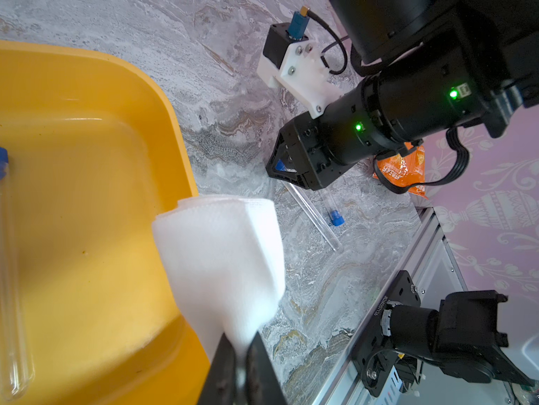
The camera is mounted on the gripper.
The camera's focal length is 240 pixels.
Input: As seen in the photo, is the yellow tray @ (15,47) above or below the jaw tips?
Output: above
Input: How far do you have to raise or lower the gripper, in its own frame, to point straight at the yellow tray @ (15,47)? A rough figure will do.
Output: 0.10m up
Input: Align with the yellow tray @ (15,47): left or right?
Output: left
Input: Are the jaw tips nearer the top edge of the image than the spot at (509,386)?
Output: yes
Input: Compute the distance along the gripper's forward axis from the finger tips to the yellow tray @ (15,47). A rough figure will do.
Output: about 0.10m
